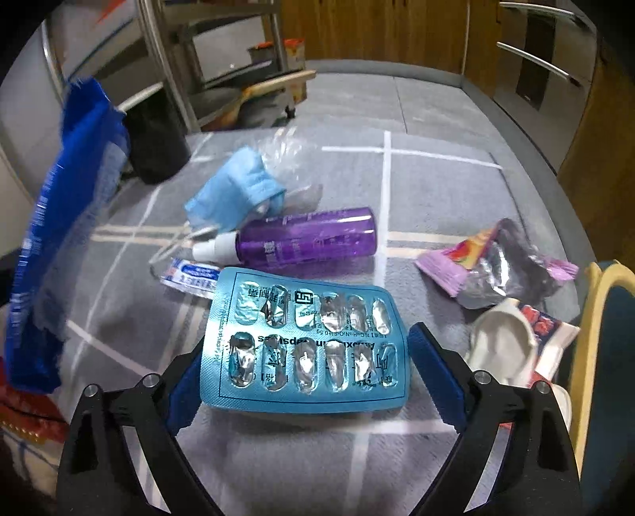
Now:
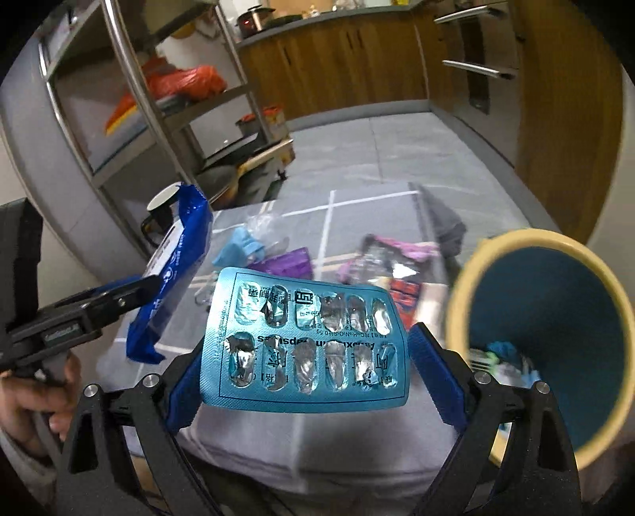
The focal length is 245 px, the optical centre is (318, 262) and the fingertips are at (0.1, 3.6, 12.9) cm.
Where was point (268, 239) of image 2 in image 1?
[293, 179]
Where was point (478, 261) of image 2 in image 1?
[600, 294]
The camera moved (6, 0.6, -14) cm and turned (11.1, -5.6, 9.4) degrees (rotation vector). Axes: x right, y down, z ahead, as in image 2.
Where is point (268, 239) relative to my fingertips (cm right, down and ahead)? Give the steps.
Match in image 1: (293, 179)
Lens distortion: small
Corrected for the turn = (293, 179) rotated by (-11.1, 5.6, -9.4) degrees = (309, 232)
Parallax in x = 309 - 268 = 41 px
Pixels from centre = 309 - 318 = -9 px
Depth = (focal length · move right - pixels from centre · move ahead) / parallax = (245 · 6 - (-9) · (-14)) / 41 = (1470 - 126) / 41 = 1344 / 41 = 32.8 cm
Right of the camera = (x - centre x) · depth / focal length = (268 - 318) · 32.8 / 245 = -6.7 cm
Down from the camera = (y - centre y) · depth / focal length = (239 - 262) · 32.8 / 245 = -3.1 cm
Offset = (right, down, depth) - fingertips = (-6.7, -3.1, 32.8) - (0.1, 3.6, 12.9) = (-6.8, -6.7, 19.9) cm
Between the fingers? no
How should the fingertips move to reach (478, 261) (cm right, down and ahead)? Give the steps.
Match in image 1: (600, 294)
Lens distortion: too large to triangulate
Depth by eye ≈ 20.0 cm
Right of the camera ≈ 15.4 cm
Down from the camera ≈ -0.1 cm
Offset = (right, down, depth) - fingertips = (15.4, -0.1, 20.0) - (0.1, 3.6, 12.9) = (15.3, -3.7, 7.1) cm
Between the fingers? no
